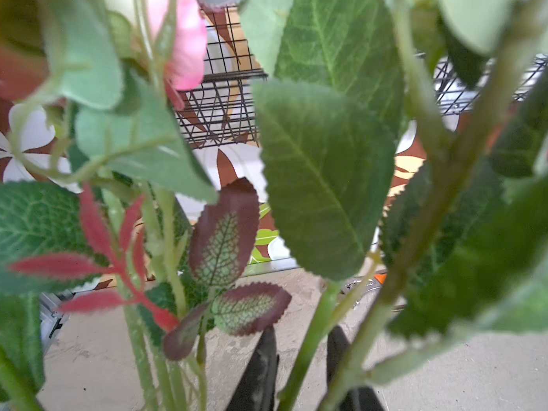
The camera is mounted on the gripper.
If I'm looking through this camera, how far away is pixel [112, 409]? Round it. Approximately 34 cm
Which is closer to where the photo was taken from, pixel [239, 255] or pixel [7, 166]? Pixel [239, 255]
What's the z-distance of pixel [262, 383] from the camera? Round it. Approximately 7 cm
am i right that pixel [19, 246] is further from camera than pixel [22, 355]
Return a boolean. False
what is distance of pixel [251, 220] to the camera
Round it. Approximately 10 cm
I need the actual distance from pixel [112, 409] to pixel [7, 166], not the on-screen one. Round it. Approximately 30 cm
